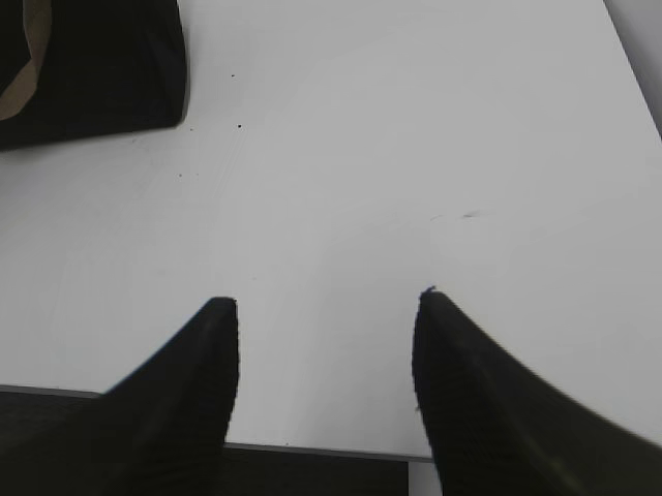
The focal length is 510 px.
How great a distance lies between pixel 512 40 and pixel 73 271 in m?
0.449

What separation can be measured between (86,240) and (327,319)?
0.198 m

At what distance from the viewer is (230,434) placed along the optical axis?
326mm

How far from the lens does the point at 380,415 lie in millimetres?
331

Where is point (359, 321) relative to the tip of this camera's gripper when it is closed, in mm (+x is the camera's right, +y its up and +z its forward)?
(20, -41, 241)

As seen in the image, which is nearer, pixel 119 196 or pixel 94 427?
pixel 94 427

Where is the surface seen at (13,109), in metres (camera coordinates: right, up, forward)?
(-0.244, 0.092, 0.391)

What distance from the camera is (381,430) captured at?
32.6cm

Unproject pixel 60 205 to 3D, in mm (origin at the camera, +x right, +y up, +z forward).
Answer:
(-219, 19, 411)

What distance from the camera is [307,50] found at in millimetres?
501

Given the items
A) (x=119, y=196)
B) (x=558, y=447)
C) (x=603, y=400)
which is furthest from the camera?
(x=119, y=196)

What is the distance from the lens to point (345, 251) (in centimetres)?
39.0

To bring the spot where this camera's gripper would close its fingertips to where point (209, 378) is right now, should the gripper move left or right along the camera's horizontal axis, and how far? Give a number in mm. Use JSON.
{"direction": "left", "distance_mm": 21}

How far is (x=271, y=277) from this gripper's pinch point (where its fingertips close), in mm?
262

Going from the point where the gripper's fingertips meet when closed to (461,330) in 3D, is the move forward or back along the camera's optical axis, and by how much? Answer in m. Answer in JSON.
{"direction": "back", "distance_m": 0.023}

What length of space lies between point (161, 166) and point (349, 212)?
0.537 ft

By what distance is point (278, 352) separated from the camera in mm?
351

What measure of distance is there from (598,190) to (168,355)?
413 mm

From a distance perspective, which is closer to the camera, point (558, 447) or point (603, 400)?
point (558, 447)

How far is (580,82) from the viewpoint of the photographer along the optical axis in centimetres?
47.8

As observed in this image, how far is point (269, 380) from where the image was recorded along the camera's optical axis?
0.342 metres

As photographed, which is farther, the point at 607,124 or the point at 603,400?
the point at 607,124

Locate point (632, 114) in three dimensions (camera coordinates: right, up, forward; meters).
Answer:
(0.268, 0.103, 0.458)

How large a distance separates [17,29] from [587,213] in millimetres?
454

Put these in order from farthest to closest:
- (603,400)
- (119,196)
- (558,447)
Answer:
1. (119,196)
2. (603,400)
3. (558,447)

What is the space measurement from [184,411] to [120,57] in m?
0.388

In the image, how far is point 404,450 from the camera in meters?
0.320
